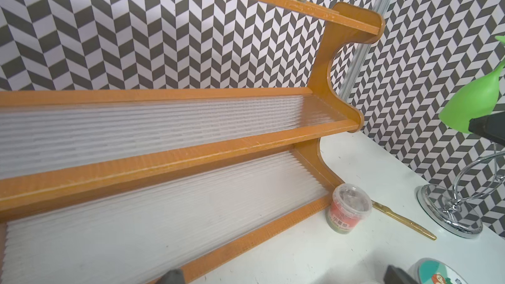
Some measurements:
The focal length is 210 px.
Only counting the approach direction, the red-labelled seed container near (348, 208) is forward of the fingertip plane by 212 millimetres.
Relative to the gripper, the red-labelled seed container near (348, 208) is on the right.
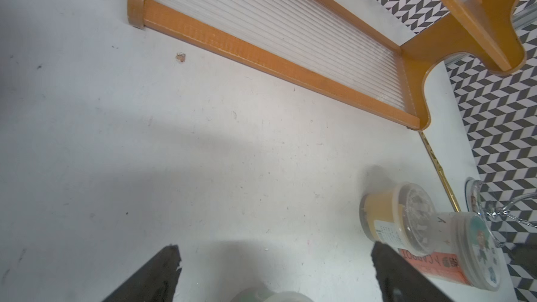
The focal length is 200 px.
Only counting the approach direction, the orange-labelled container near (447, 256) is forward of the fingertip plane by 94 millimetres.
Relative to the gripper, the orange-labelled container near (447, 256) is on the right.
